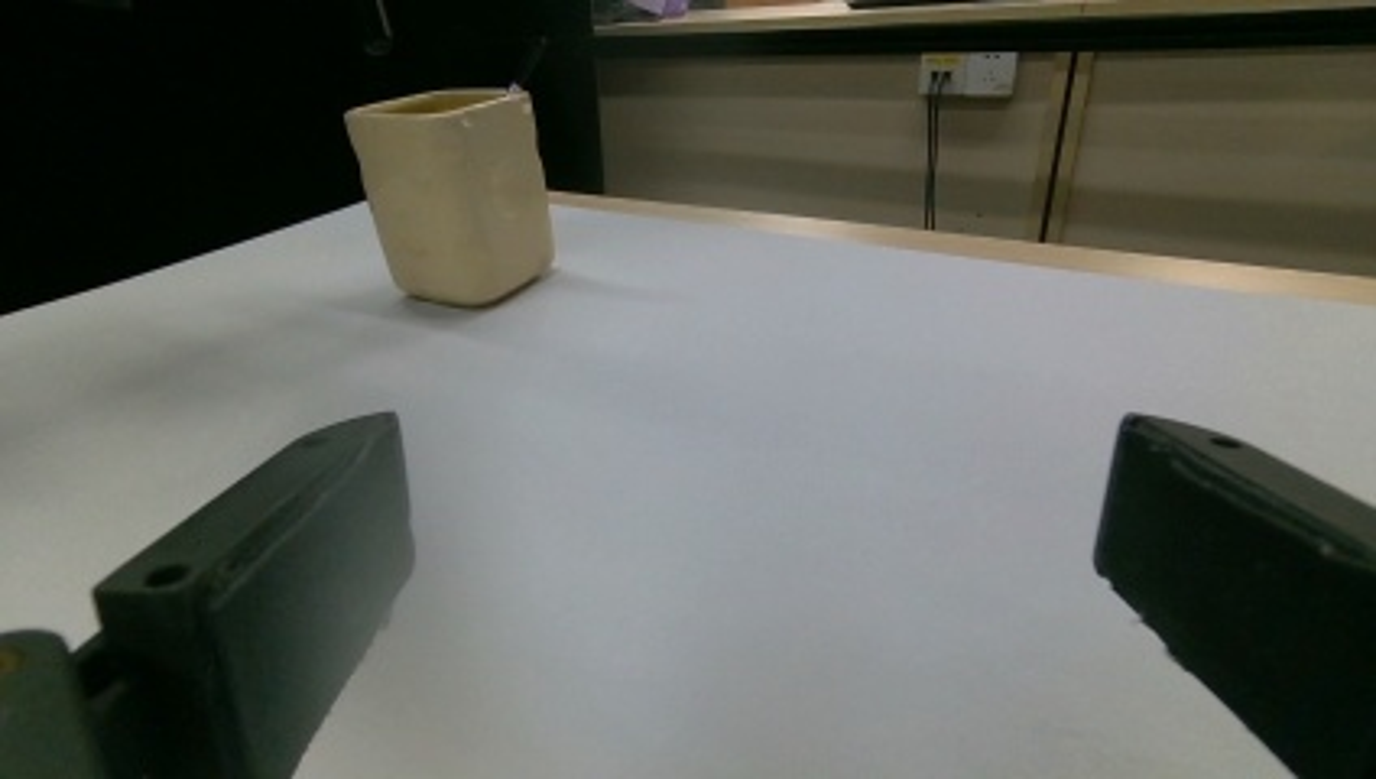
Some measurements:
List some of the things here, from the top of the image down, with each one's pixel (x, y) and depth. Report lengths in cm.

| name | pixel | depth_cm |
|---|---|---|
| white power outlet | [952, 66] | 131.8 |
| white power outlet | [984, 76] | 130.2 |
| black power cord | [939, 82] | 134.2 |
| beige ceramic cup | [455, 193] | 36.9 |

